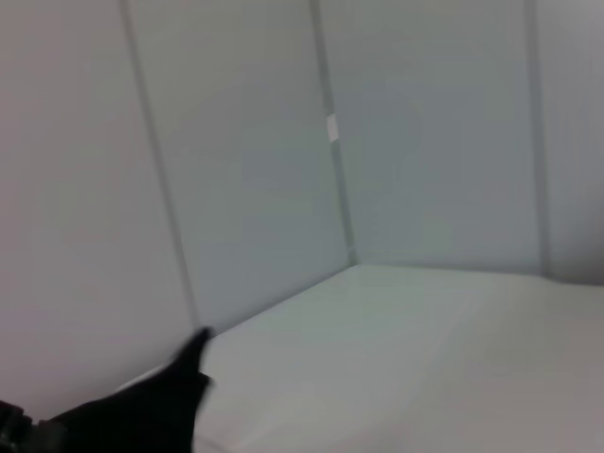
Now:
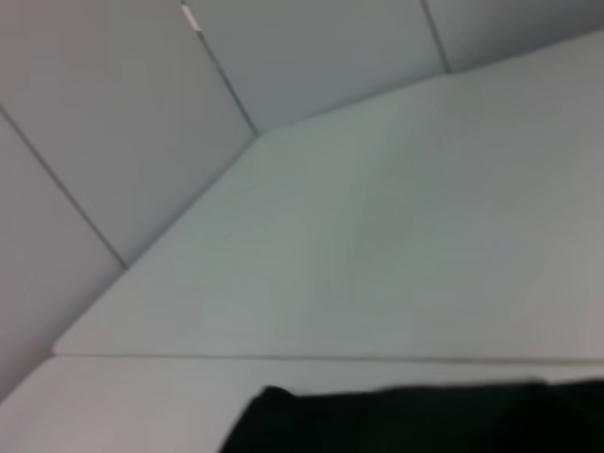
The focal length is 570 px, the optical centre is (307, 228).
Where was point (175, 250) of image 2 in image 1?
[248, 341]
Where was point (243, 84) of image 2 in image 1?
[359, 216]
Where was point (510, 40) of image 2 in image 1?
out of view
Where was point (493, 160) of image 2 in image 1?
[564, 379]
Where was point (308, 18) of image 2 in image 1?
[435, 184]
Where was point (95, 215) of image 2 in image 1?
[195, 285]
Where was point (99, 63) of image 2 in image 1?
[250, 164]
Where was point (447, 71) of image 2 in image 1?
[547, 274]
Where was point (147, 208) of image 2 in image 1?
[238, 293]
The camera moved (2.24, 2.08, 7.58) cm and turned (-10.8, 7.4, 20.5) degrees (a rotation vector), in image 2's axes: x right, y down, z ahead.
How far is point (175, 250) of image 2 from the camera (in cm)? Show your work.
Match in image 1: (248, 341)
Lens distortion: small
Corrected for the turn = (248, 341) rotated by (10.8, -7.4, -20.5) degrees = (200, 262)
Disparity in x = 200 - 175 = 25 px
Pixels from centre = 200 - 307 = -107 px
Depth = (focal length * move right - pixels from centre * move ahead) / disparity = (570 * 2.24 - (-107) * 7.58) / 25 = (1276.8 - (-811.06)) / 25 = 2087.86 / 25 = 83.5 cm
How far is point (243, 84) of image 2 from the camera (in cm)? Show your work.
Match in image 1: (359, 216)
Lens distortion: small
Corrected for the turn = (359, 216) rotated by (10.8, -7.4, -20.5) degrees = (260, 104)
Disparity in y = 104 - 84 = 20 px
Pixels from centre = 104 - 228 = -124 px
Depth = (focal length * move down - pixels from centre * move ahead) / disparity = (570 * 2.08 - (-124) * 7.58) / 20 = (1185.6 - (-939.92)) / 20 = 2125.52 / 20 = 106.3 cm
